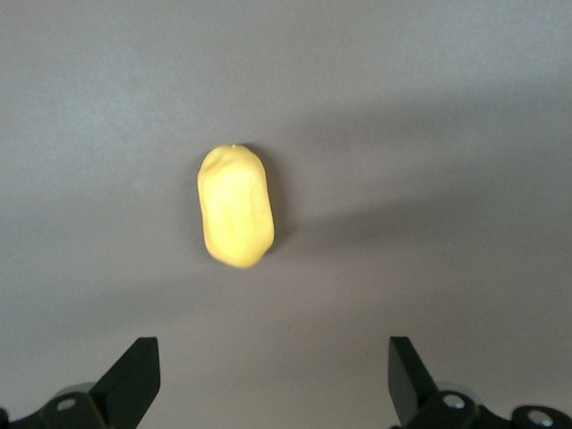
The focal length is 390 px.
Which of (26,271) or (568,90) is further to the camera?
(26,271)

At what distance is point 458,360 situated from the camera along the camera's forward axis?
1.122 ft

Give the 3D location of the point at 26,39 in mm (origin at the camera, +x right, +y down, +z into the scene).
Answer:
(-190, -128, 291)

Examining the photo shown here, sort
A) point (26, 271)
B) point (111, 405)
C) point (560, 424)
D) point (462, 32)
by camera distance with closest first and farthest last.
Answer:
point (560, 424), point (111, 405), point (462, 32), point (26, 271)

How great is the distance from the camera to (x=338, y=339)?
33.9 centimetres

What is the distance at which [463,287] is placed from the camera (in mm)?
328

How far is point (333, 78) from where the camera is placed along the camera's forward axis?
0.29m

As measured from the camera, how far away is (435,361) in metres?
0.34

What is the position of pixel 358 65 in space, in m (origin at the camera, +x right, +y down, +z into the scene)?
(0.054, -0.112, 0.292)

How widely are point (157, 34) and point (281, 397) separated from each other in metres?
0.32

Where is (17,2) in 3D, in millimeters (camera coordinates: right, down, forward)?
(-193, -152, 286)

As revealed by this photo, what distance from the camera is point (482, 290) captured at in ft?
1.08

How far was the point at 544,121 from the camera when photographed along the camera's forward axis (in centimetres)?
30.0

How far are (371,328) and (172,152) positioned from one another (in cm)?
22.1

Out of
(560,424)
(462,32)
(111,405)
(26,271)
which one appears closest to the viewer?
(560,424)

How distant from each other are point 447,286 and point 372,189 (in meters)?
0.11

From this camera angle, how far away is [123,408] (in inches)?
4.85

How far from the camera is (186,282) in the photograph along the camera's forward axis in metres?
0.33

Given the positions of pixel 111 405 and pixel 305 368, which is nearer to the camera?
pixel 111 405

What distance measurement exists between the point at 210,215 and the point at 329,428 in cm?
23.6

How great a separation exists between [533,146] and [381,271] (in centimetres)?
15.8

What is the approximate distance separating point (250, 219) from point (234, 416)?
0.20 m
